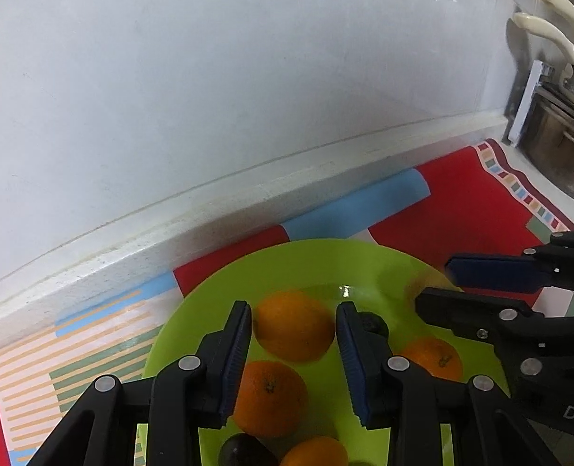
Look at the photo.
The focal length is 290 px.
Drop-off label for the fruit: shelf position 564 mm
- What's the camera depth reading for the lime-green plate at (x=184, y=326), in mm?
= 158
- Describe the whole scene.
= A black gripper holds a round orange fruit above a lime-green plate that has more orange and dark round fruits on it. The plate sits on a colourful cloth with stripes and red and blue patches, next to a plain pale wall or panel. Part of a metallic object with a pale handle shows at the upper right.
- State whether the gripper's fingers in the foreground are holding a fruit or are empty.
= Holding an orange fruit
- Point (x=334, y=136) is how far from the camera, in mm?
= 219
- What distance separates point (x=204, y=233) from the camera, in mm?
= 191
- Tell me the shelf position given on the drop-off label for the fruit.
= The label gives a shelf position of 564 mm.
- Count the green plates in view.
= One
